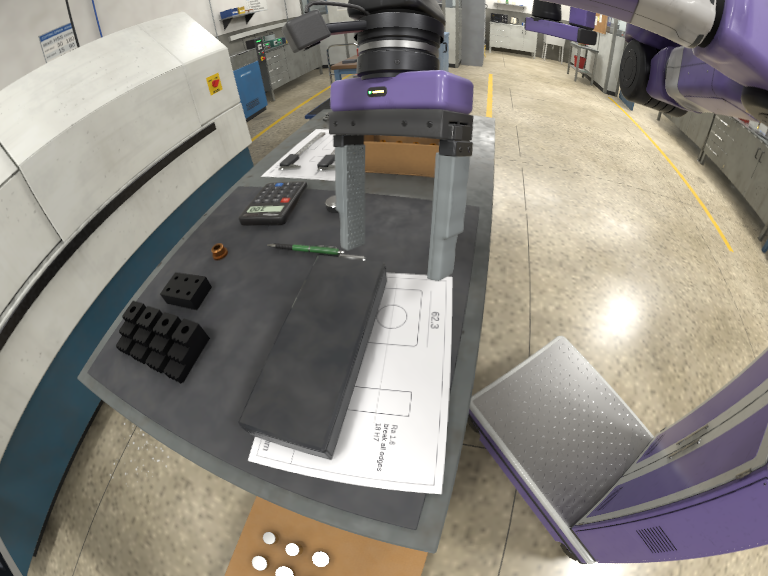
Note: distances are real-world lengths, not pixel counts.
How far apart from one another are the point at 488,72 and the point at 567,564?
269.68 inches

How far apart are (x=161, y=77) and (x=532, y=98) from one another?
183.86 inches

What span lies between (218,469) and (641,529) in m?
0.826

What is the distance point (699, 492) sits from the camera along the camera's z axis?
0.310 m

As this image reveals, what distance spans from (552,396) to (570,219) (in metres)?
1.468

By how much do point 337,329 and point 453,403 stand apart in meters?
0.157

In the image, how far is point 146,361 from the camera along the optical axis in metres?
0.390

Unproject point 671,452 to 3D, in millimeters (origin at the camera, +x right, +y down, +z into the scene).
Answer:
(766, 438, 581)

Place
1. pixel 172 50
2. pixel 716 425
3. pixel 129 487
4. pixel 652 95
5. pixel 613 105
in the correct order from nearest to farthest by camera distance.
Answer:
pixel 652 95, pixel 716 425, pixel 129 487, pixel 172 50, pixel 613 105

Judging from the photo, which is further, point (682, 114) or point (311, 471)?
point (682, 114)

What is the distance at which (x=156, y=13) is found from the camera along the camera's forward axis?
2428 mm

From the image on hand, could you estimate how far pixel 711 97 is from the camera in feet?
0.613

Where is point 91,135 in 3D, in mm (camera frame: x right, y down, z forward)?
(-1232, -642, 923)

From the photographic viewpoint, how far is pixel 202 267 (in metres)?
0.535

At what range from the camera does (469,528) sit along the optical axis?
936 millimetres

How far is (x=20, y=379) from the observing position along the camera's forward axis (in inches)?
28.67

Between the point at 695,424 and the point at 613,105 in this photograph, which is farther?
the point at 613,105

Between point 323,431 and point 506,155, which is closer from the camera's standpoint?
point 323,431

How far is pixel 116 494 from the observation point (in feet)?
3.197

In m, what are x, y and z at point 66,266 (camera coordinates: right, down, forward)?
(-1.322, -0.090, 0.948)

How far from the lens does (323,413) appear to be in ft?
1.028

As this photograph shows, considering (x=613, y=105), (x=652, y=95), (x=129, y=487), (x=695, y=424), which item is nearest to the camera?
(x=652, y=95)

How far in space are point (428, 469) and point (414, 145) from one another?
0.577 m
